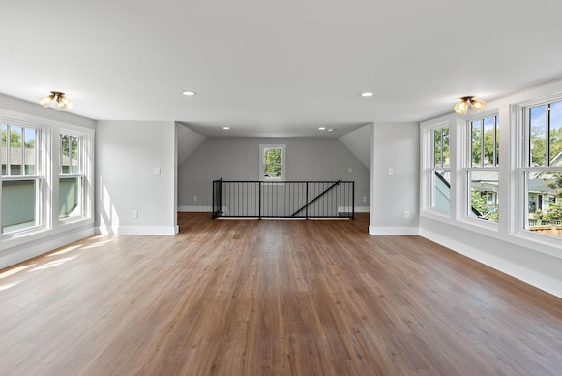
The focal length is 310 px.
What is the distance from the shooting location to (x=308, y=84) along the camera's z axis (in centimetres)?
338

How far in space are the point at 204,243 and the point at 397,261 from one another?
10.1ft

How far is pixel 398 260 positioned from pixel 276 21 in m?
3.60

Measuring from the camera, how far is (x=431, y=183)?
19.1 feet

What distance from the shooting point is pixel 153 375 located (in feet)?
6.06

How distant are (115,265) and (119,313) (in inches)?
61.7

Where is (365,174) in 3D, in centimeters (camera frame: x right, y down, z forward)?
(253, -40, 937)

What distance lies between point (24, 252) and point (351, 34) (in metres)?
4.90

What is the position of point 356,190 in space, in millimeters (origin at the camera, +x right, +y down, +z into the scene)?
(2256, 65, 9333)

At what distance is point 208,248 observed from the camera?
4956mm

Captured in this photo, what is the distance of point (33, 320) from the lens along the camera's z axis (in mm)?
2503

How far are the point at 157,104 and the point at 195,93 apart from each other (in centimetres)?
95

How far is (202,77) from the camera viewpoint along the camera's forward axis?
10.2 ft

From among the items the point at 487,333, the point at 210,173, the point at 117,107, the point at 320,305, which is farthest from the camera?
the point at 210,173

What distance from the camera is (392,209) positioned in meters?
6.08

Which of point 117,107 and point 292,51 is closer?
point 292,51

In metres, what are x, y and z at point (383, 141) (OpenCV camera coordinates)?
(1.98, -0.91, 6.01)

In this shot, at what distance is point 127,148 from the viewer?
5.83m

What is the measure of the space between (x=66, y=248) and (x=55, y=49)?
3.59 metres

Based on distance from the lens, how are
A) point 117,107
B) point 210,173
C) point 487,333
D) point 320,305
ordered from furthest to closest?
point 210,173 → point 117,107 → point 320,305 → point 487,333

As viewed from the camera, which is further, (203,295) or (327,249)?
(327,249)

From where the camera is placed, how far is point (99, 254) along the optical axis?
4.50 meters

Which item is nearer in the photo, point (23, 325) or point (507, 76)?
point (23, 325)
